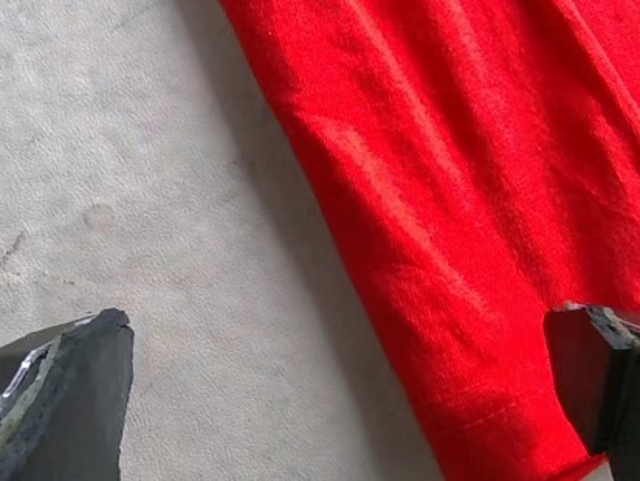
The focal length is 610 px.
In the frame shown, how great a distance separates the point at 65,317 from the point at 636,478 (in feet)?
0.317

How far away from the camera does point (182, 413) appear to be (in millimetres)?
111

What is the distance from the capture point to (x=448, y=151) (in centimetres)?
12.8

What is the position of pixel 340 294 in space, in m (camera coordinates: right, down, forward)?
(0.004, 0.011, 0.122)

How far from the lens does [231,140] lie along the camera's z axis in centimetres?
12.5

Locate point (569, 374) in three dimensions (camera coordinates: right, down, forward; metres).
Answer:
(0.039, 0.021, 0.096)

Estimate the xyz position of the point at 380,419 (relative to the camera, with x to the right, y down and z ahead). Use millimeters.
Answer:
(12, 35, 118)

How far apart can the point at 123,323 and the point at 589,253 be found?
0.093 metres

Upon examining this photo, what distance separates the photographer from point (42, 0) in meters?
0.124

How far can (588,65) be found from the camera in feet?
0.444

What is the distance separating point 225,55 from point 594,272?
3.49 inches

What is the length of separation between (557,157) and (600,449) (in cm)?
6.5

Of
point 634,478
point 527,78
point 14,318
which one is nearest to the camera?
point 634,478

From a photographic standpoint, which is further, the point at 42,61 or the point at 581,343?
the point at 42,61

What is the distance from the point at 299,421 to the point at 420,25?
0.086 metres

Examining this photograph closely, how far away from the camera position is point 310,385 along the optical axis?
0.384 feet

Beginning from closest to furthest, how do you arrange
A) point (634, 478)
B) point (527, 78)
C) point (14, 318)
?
point (634, 478)
point (14, 318)
point (527, 78)

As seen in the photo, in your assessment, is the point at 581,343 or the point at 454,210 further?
the point at 454,210

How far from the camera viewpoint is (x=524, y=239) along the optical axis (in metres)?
0.126

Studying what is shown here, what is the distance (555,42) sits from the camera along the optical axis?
0.138 metres

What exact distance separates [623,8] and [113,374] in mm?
138

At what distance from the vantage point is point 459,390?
109 mm
